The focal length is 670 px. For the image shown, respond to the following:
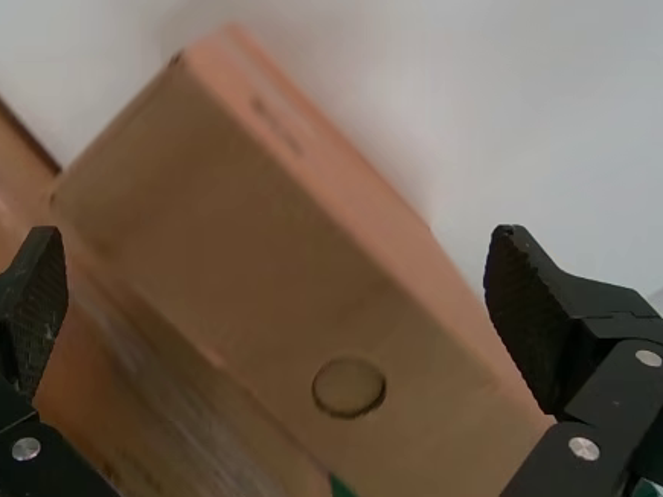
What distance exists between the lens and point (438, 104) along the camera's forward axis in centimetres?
36.8

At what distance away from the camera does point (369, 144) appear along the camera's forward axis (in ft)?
1.224

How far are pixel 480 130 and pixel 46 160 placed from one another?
247 mm

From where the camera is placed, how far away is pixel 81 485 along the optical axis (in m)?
0.078

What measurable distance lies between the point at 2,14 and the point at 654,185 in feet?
1.221

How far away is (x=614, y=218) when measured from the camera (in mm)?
411

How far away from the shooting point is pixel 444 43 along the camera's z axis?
35.4cm

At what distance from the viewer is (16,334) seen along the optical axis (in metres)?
0.117

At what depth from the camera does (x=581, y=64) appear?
368mm

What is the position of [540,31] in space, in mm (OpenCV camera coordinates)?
(106, -113, 358)

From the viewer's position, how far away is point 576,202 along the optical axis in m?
0.403

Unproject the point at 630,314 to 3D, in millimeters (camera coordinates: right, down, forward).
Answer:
(53, 12, 131)

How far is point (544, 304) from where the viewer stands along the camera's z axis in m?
0.139

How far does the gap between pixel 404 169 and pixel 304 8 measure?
4.19 inches

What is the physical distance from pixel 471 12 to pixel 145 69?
0.173 m

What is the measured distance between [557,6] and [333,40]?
11.4cm

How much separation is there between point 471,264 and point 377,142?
9.8 cm

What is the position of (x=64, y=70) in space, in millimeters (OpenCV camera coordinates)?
(-145, -97, 340)
